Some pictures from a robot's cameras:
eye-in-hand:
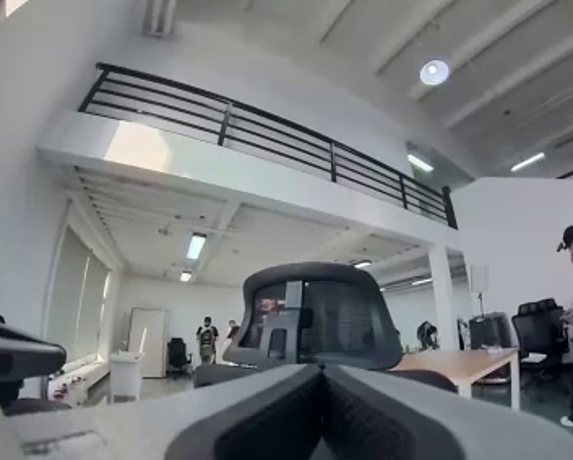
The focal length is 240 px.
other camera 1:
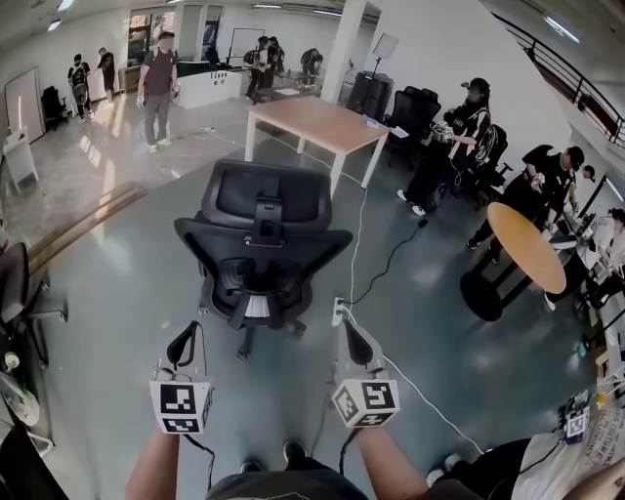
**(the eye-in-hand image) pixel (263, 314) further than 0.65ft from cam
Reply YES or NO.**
YES.

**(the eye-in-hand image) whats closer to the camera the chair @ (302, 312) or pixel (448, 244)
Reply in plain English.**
Out of the chair @ (302, 312) and pixel (448, 244), closest to the camera is the chair @ (302, 312).

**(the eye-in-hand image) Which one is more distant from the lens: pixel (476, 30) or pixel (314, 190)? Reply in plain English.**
Comparing pixel (314, 190) and pixel (476, 30), the more distant object is pixel (476, 30).

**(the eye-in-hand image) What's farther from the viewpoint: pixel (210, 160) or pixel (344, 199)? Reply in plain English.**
Of the pair pixel (210, 160) and pixel (344, 199), the one farther out is pixel (344, 199).

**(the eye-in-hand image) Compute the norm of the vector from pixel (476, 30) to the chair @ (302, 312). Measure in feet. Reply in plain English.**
Measured in 3D, the distance from pixel (476, 30) to the chair @ (302, 312) is 19ft.

